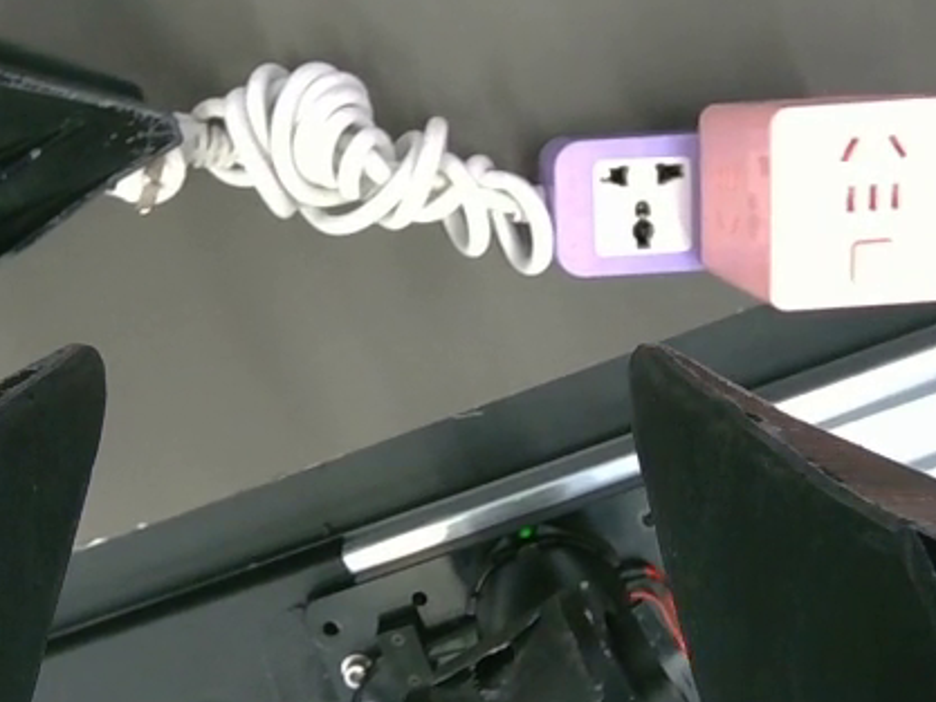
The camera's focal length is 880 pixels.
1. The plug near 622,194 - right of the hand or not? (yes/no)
Yes.
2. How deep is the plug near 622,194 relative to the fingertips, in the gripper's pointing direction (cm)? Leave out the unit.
13.2
